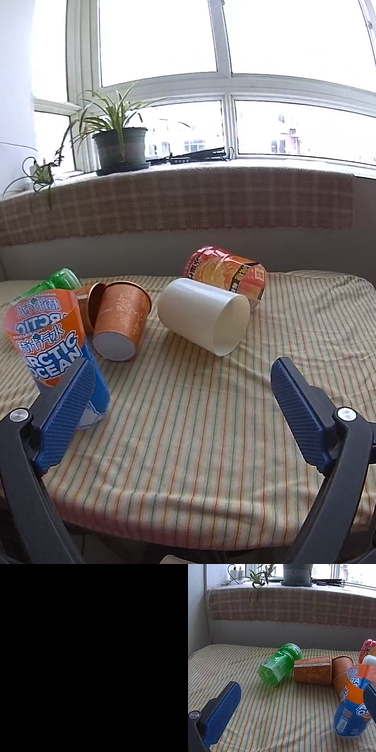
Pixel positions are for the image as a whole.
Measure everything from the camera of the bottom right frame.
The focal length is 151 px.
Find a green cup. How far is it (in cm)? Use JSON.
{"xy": [279, 665], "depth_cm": 33.3}
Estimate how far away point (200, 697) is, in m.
0.268
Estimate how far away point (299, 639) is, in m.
0.606
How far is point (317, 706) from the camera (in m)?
0.290
